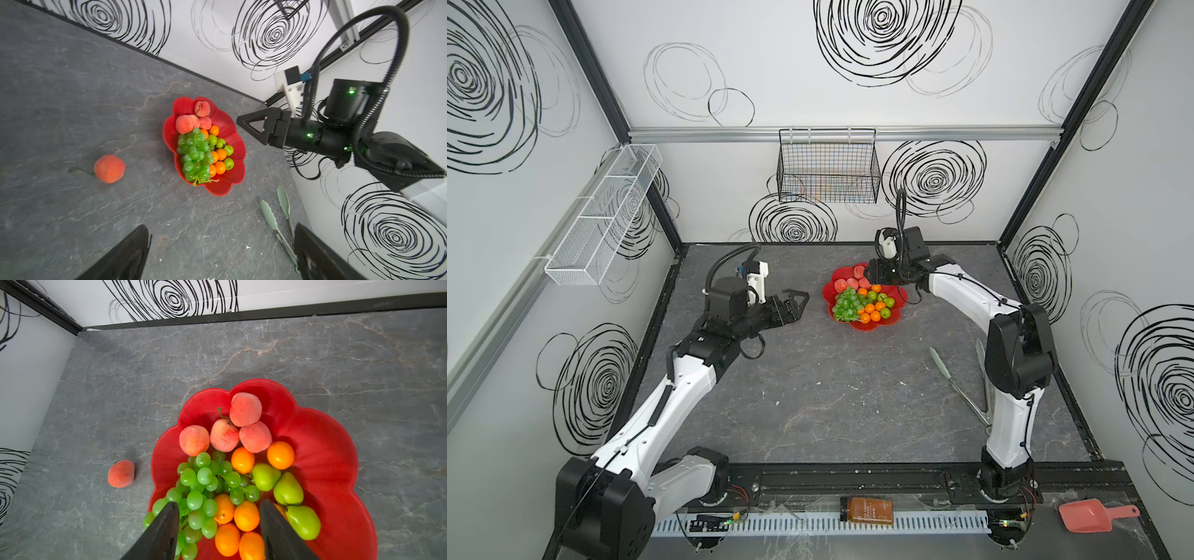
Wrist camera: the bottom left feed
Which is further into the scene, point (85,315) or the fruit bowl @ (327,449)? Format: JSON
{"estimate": "point (85,315)"}
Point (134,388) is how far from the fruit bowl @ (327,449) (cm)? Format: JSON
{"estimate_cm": 37.2}
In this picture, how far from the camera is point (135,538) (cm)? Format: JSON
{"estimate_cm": 27.1}
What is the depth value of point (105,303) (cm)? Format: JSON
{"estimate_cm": 42.1}
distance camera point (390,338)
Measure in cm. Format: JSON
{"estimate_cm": 20.3}
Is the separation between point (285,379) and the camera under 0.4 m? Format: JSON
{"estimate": true}
